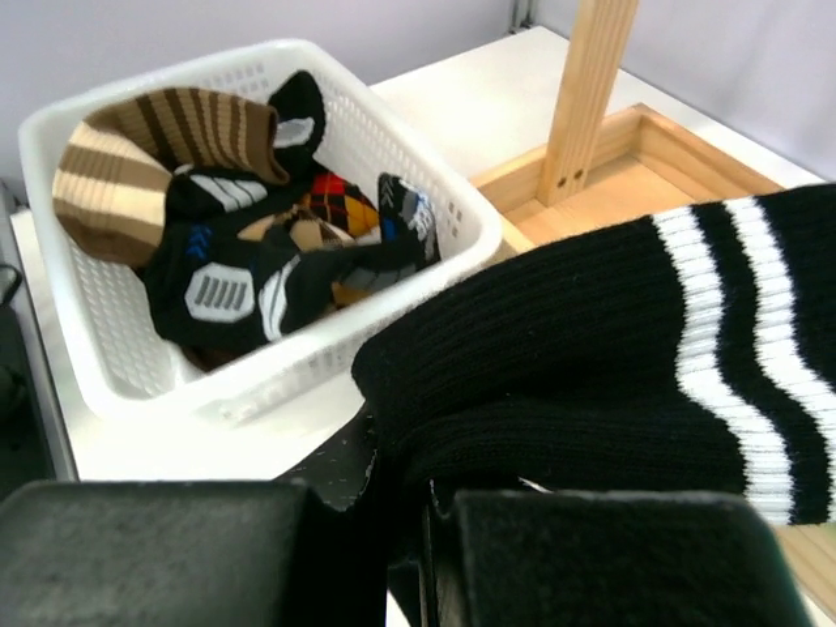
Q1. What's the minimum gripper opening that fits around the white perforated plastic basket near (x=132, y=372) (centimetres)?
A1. I'd put it at 26.8 cm.

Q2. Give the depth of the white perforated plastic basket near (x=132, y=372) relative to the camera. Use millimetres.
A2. That's 303 mm.

